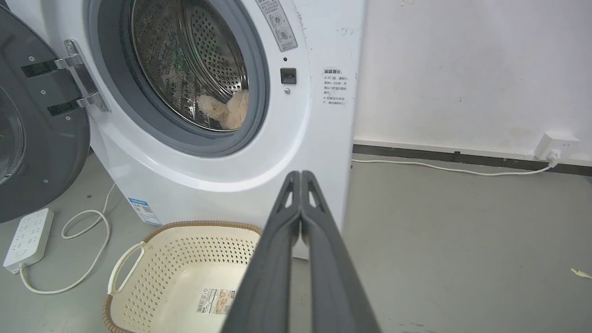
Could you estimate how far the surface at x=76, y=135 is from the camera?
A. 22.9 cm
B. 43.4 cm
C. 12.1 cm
B.
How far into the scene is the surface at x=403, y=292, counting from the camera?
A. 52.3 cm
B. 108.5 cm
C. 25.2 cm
A.
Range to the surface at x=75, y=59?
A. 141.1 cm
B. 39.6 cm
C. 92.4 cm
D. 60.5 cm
B.
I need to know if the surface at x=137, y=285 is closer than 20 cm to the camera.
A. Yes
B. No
B.
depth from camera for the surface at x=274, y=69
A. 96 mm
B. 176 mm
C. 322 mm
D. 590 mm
C.
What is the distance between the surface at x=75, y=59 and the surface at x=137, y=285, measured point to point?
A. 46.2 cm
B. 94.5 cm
A.
